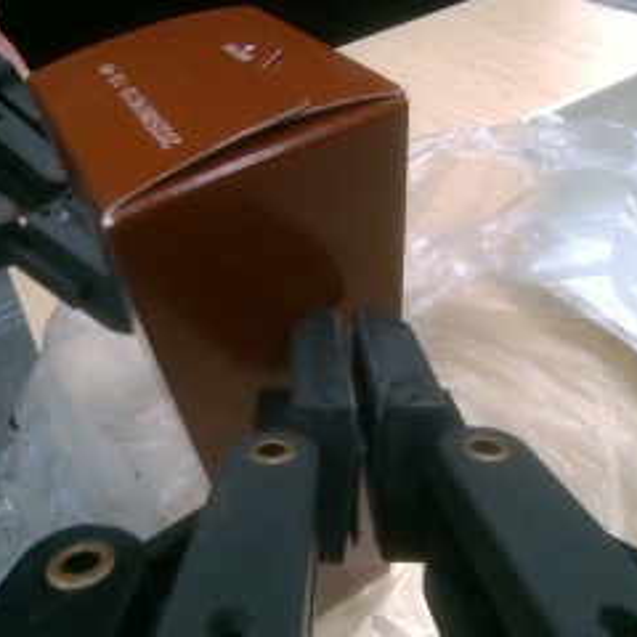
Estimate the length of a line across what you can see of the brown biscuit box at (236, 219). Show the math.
Physical size ~ 4.2 cm
Edge pixels: (120, 273), (405, 142)
Size in pixels = sqrt((405 - 120)**2 + (273 - 142)**2) = 314 px
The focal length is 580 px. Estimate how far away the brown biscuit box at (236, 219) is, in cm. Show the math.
Depth = focal length * physical size / size in pixels = 580 * 4.2 / 314 = 7.8 cm
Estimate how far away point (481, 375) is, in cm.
27.3
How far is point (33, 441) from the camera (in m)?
0.221
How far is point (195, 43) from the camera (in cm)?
9.1
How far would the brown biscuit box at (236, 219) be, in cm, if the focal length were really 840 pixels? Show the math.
Depth = focal length * physical size / size in pixels = 840 * 4.2 / 314 = 11.2 cm
